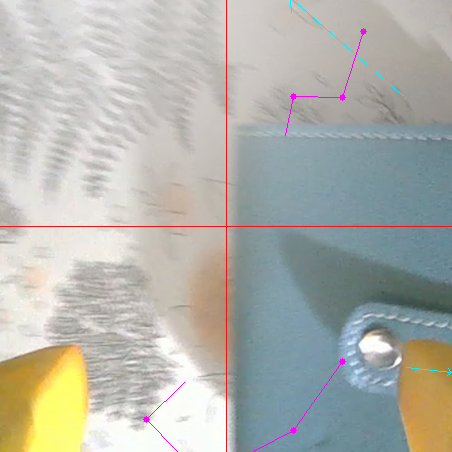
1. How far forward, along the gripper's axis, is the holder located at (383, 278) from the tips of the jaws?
30 mm or so.
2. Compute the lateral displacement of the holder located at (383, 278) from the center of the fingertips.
From here, 33 mm right.
